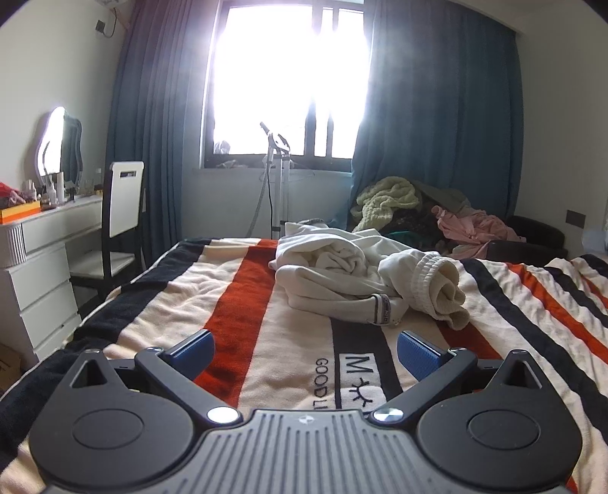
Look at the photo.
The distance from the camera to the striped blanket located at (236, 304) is 50cm.
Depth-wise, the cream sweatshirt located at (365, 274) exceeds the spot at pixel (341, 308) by 10cm.
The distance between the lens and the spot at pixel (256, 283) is 60cm.
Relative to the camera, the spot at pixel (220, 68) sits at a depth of 169cm.
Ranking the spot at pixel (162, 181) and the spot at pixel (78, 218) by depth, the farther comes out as the spot at pixel (162, 181).
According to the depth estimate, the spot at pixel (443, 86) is 157cm from the camera.
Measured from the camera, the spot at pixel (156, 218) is 175cm away.
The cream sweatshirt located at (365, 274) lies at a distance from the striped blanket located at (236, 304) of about 27cm.
